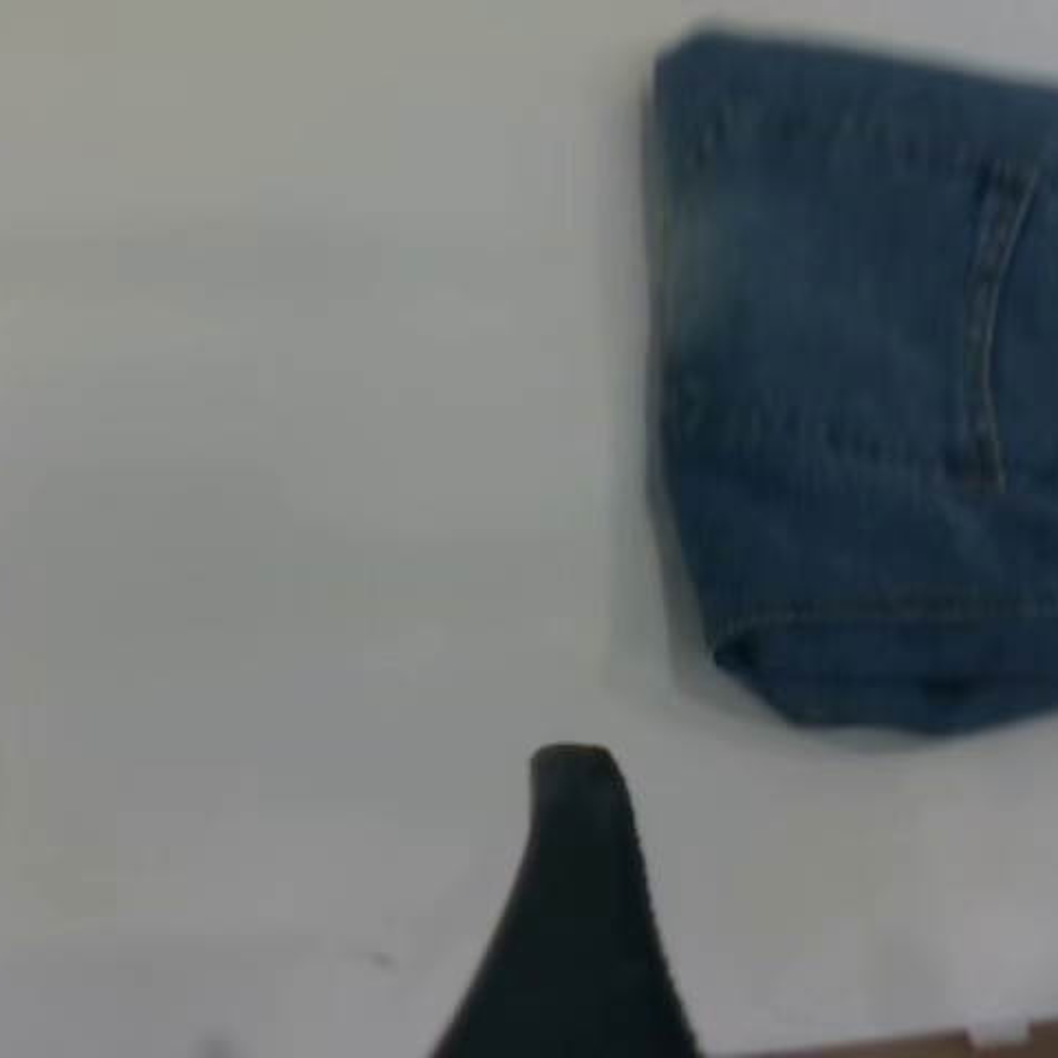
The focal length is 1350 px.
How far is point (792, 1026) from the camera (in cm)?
40.2
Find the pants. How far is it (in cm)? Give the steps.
Location: (884, 397)
Edge pixels: (876, 56), (876, 726)
Span in pixels = 726 - 56 = 670 px
Real span ≈ 23.4 cm
Depth = focal length * real span / span in pixels = 1350 * 23.4 / 670 = 47.1 cm
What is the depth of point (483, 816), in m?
0.41
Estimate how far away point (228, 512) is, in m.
0.43
